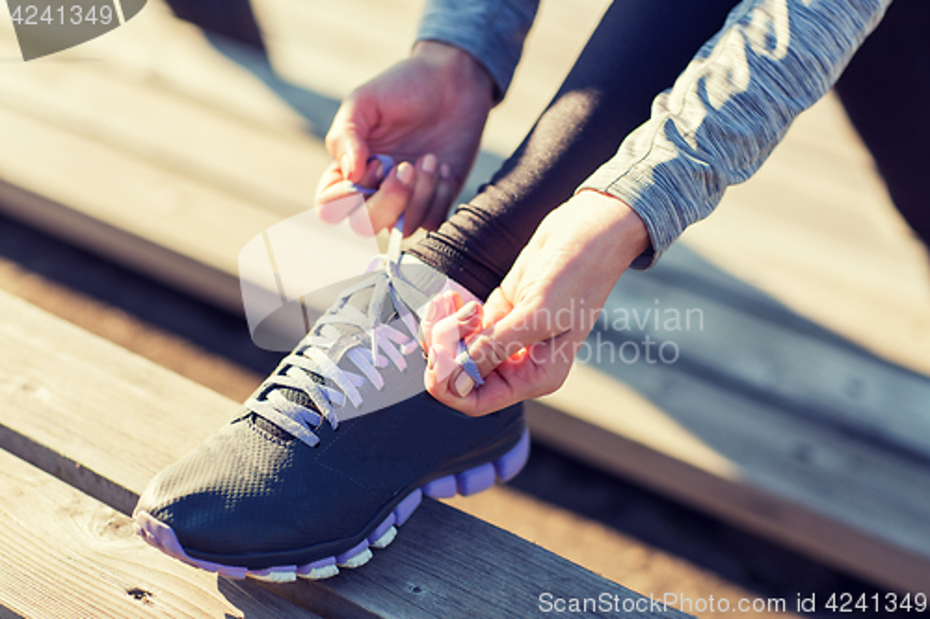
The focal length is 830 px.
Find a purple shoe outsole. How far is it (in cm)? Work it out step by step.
Pixel: (372, 539)
Edge pixels: (168, 554), (525, 461)
Apparent size = √((525 - 168)² + (554 - 461)²) = 369 px
Actual size ≈ 22.4 cm
Distance from the camera = focal length · actual size / apparent size = 830 · 22.4 / 369 = 50.4 cm
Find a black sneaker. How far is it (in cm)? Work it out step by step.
Pixel: (332, 448)
Edge pixels: (175, 556), (443, 289)
Apparent size = √((443 - 175)² + (556 - 289)²) = 378 px
Actual size ≈ 22.1 cm
Distance from the camera = focal length · actual size / apparent size = 830 · 22.1 / 378 = 48.5 cm
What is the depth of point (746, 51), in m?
0.485
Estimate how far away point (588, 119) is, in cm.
53.8
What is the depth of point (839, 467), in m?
0.687
